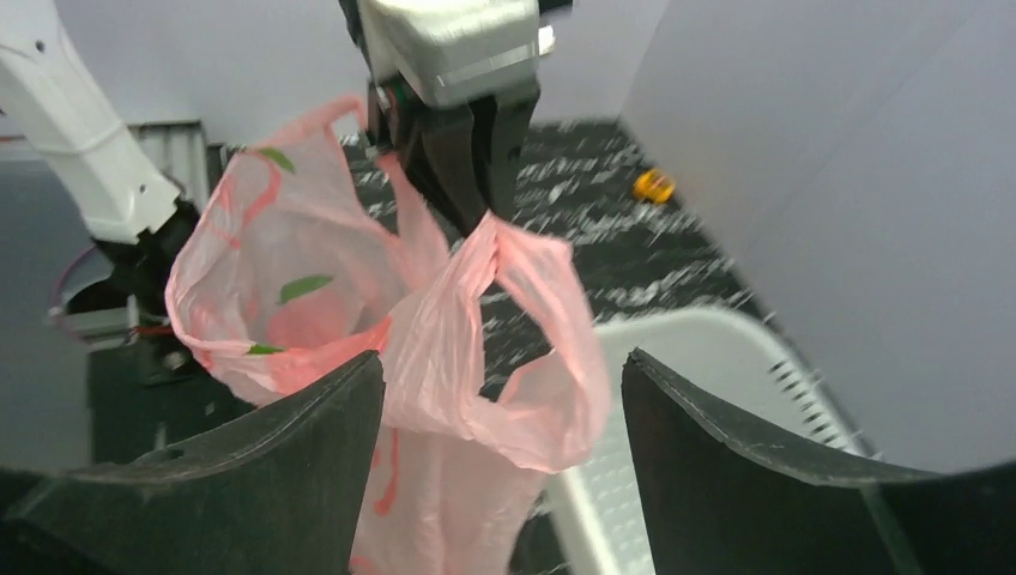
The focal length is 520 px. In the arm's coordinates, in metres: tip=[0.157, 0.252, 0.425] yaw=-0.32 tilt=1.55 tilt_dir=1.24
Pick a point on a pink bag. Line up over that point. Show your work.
Pink bag: pixel (301, 288)
Going straight down, the gripper lands at: (430, 534)
Offset right in the image ≈ -0.113 m
Offset up in the image ≈ 0.183 m
Image right, in the arm's axes = (cos(yaw), sin(yaw)) = (cos(-0.32), sin(-0.32)) = (0.949, -0.315)
Image up, in the arm's axes = (-sin(yaw), cos(yaw)) = (0.315, 0.949)
Move = offset right × image right + offset up × image up = -0.113 × (0.949, -0.315) + 0.183 × (0.315, 0.949) = (-0.050, 0.209) m
Goal = tip + move = (0.157, 0.252) + (-0.050, 0.209) = (0.107, 0.461) m
Distance to move = √((-0.050)² + 0.209²) = 0.215 m
Lined up to begin with (within 0.02 m)? 0.215 ≥ 0.02, so no
